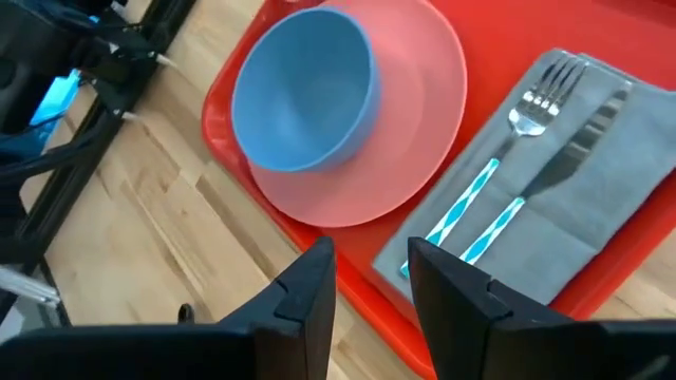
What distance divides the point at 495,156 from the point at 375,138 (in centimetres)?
11.2

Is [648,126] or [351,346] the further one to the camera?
[351,346]

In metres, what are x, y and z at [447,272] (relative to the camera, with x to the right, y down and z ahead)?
(0.023, 0.018, 0.078)

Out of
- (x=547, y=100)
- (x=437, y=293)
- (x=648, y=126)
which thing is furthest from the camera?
(x=547, y=100)

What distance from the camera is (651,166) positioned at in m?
0.23

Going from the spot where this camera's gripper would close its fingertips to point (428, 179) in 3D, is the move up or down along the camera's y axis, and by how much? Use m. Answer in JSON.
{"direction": "up", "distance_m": 0.029}

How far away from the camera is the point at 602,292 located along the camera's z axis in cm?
22.8

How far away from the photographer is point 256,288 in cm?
38.5

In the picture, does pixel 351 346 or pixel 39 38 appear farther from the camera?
pixel 39 38

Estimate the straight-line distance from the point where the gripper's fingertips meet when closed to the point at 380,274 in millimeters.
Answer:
200

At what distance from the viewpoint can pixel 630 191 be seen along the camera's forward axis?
23.3cm

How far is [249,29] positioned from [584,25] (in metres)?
0.36

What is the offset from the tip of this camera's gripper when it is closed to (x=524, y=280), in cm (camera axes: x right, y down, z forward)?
(12.5, 4.8, 14.7)

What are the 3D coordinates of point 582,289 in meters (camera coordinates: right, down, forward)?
(0.167, 0.068, 0.238)

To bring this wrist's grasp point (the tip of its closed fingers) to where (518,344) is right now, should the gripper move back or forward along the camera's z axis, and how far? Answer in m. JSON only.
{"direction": "back", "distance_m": 0.058}

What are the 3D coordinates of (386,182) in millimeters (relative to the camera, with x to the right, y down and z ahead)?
(39, -9, 319)

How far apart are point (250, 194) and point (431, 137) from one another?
0.676ft

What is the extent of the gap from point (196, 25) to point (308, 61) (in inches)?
11.10

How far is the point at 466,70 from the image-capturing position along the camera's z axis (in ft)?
0.95

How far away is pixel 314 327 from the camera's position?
68 millimetres

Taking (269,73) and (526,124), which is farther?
(269,73)

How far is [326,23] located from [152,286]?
405 mm

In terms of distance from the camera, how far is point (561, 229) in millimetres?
251

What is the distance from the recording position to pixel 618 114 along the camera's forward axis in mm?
243

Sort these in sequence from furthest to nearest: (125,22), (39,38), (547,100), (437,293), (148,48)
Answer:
(125,22)
(148,48)
(39,38)
(547,100)
(437,293)

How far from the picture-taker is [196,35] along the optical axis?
1.695 feet

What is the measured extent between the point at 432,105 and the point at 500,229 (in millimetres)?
125
